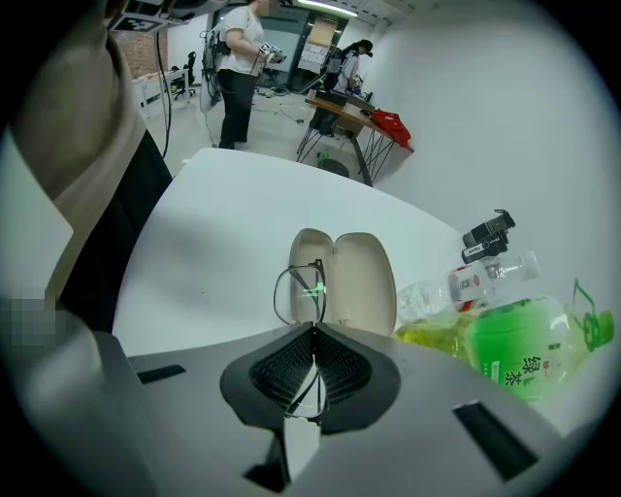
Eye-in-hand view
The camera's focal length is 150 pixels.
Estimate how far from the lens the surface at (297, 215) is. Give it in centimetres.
26.4
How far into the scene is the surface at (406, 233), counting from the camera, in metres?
0.352
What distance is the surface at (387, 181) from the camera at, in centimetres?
141.1
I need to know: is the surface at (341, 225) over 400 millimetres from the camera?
no
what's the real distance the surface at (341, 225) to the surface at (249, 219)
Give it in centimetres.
17.1
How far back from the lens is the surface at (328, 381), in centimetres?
8.3
